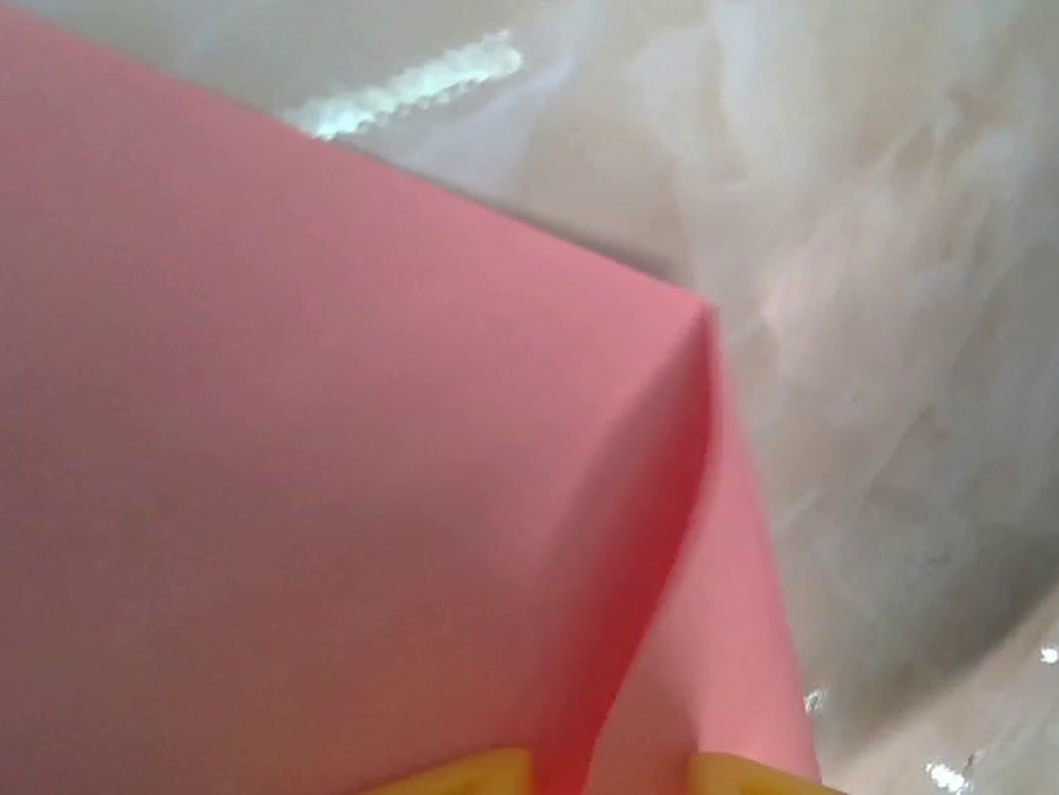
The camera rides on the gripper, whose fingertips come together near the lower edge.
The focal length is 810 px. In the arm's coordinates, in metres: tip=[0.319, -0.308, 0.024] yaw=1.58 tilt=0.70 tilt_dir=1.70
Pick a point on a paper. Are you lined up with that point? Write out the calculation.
Paper: at (266, 509)
Spot straight below the gripper: (588, 771)
Gap right in the image ≈ -0.031 m
Gap up in the image ≈ 0.041 m
Image right, in the arm's axes = (cos(yaw), sin(yaw)) = (cos(1.58), sin(1.58)) = (-0.009, 1.000)
Image up, in the arm's axes = (-sin(yaw), cos(yaw)) = (-1.000, -0.009)
Move = gap right · image right + gap up · image up = -0.031 · (-0.009, 1.000) + 0.041 · (-1.000, -0.009) = (-0.041, -0.031) m
New position = tip + move = (0.319, -0.308) + (-0.041, -0.031) = (0.278, -0.339) m
Length of the move = √((-0.041)² + (-0.031)²) = 0.051 m
Lined up (within 0.02 m)? 0.051 ≥ 0.02, so no
